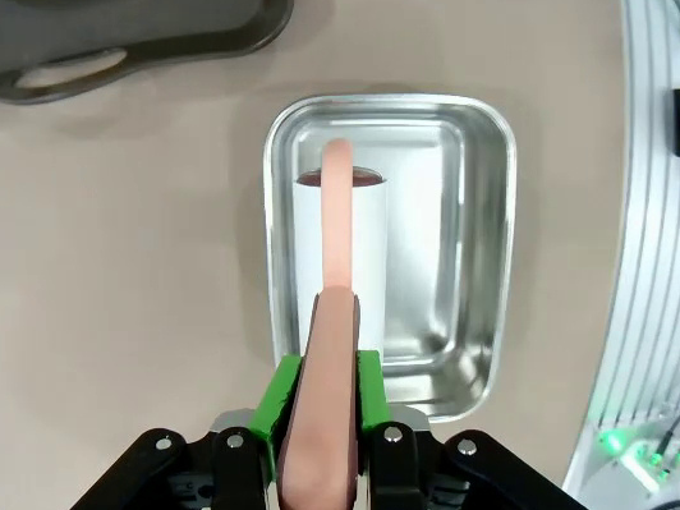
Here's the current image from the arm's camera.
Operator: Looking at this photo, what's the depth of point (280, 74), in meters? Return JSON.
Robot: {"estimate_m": 0.261}
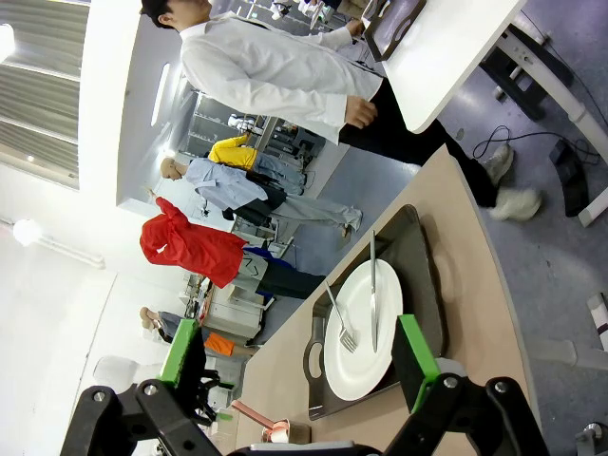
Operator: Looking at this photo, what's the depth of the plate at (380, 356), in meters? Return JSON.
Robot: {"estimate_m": 0.520}
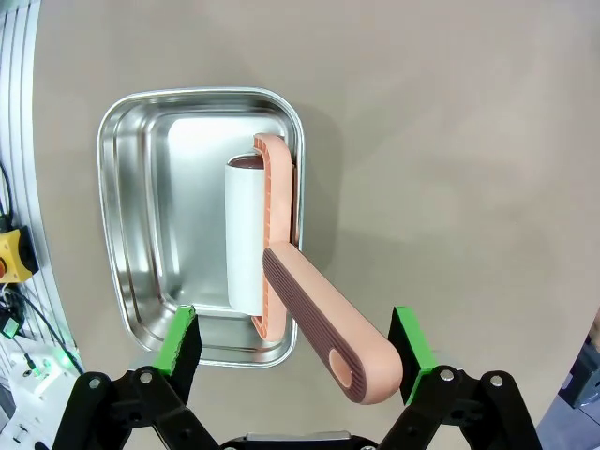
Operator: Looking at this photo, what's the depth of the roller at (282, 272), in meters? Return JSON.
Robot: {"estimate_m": 0.166}
